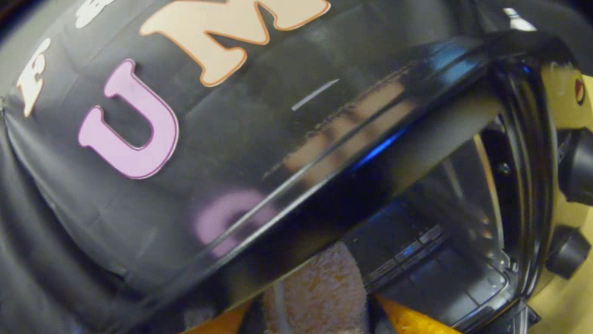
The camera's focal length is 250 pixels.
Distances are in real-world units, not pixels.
Prompt: Say how far the spot at pixel column 242, row 121 is from the spot at pixel column 467, row 314. Reply in plain English.
Response: The spot at pixel column 467, row 314 lies at a distance from the spot at pixel column 242, row 121 of about 55.4 cm.

Prompt: Seen from the camera, which is farther off, the spot at pixel column 331, row 64 or the spot at pixel column 405, row 237? Reply in plain English.
Response: Of the spot at pixel column 331, row 64 and the spot at pixel column 405, row 237, the one sitting further away is the spot at pixel column 331, row 64.

Prompt: Let me know the depth of the spot at pixel column 191, row 118. Reply in plain English.
Response: In camera coordinates, the spot at pixel column 191, row 118 has a depth of 53.7 cm.

